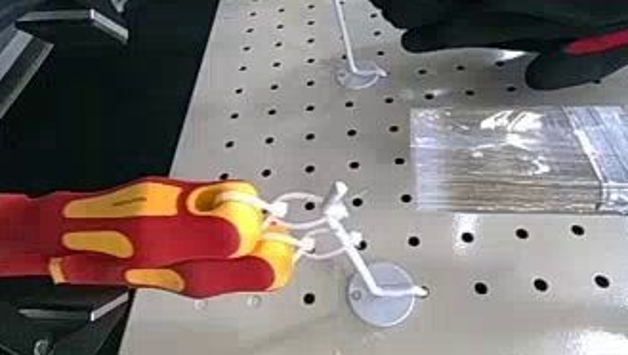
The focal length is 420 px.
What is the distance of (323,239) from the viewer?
9.34 inches

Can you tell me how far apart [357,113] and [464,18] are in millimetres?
98

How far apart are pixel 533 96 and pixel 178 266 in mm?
255

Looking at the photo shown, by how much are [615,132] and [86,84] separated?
0.448m

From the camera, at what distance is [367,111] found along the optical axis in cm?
29.6

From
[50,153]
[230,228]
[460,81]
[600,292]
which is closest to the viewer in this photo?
[230,228]

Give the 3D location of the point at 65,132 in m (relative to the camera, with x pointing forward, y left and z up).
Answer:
(0.385, 0.233, 0.042)

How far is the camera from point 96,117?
15.52 inches

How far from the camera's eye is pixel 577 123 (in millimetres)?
150

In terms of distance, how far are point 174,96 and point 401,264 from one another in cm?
27.6

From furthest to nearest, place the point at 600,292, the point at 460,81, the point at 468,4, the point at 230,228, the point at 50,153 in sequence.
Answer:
the point at 50,153
the point at 460,81
the point at 468,4
the point at 600,292
the point at 230,228

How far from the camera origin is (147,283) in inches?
6.49

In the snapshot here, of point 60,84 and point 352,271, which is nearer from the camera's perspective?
point 352,271

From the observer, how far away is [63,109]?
0.404 m

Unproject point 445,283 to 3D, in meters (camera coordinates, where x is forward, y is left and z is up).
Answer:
(0.213, -0.067, -0.054)

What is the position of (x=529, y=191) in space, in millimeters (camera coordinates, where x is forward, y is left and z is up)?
(136, -71, -5)

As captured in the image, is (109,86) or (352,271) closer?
(352,271)

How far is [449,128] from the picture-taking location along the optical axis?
155 millimetres

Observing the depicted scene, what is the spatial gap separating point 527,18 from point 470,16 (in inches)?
1.16

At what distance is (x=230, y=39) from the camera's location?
37.8 centimetres

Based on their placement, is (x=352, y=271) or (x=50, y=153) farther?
(x=50, y=153)

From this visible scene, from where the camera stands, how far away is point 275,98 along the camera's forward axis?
0.318m

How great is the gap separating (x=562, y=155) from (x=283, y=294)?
14.6 cm
